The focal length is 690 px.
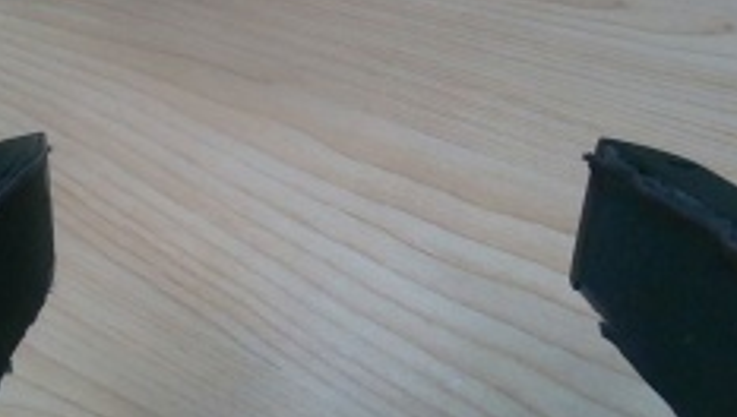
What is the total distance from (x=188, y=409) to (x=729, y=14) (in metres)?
0.217

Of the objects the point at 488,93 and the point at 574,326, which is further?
the point at 488,93

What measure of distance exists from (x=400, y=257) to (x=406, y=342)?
0.024 m

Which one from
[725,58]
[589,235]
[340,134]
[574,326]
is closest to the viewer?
[589,235]

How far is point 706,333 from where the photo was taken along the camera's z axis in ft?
0.272

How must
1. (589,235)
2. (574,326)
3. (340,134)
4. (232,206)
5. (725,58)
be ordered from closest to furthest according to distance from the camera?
(589,235), (574,326), (232,206), (340,134), (725,58)

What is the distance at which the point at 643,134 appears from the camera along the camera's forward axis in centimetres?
20.9

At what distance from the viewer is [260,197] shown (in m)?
0.191

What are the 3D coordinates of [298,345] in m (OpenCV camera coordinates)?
(-0.017, 0.031, 0.161)

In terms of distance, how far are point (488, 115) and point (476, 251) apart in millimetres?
53

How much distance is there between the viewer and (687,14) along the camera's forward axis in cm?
25.0

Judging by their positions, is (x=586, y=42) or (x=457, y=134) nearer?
(x=457, y=134)

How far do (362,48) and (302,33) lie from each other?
0.024m

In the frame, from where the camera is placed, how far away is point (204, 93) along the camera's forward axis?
0.223 meters

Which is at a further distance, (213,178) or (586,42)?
(586,42)

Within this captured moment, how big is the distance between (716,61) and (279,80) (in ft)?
0.447

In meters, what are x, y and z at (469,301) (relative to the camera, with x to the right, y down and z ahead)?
(0.023, 0.021, 0.170)

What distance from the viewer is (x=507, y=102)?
0.219 metres

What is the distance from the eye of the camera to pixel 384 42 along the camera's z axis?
241 millimetres

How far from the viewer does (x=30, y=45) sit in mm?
244

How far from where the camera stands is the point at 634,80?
0.740 ft

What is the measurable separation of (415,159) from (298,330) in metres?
0.064

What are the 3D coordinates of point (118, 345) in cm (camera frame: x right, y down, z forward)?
(-5.9, 3.3, 15.9)
